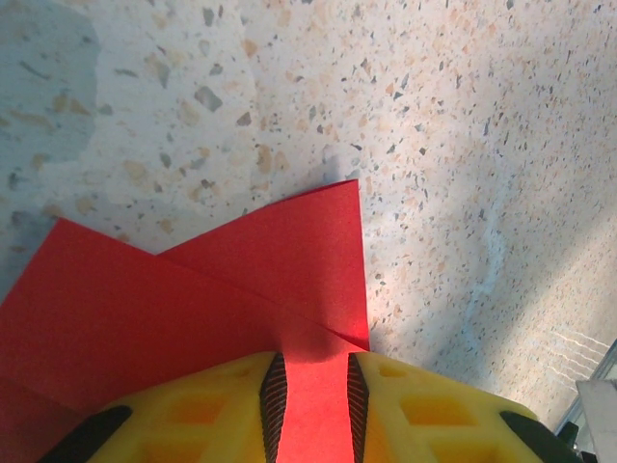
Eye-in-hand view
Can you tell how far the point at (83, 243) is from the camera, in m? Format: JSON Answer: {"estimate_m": 0.057}
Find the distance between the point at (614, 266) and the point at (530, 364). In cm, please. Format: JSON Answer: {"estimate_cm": 16.0}
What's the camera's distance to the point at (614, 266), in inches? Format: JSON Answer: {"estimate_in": 12.9}
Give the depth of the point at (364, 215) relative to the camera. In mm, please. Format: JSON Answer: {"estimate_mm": 98}
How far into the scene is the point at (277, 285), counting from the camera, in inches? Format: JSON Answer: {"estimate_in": 3.3}
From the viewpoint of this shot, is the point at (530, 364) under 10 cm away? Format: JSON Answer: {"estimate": false}
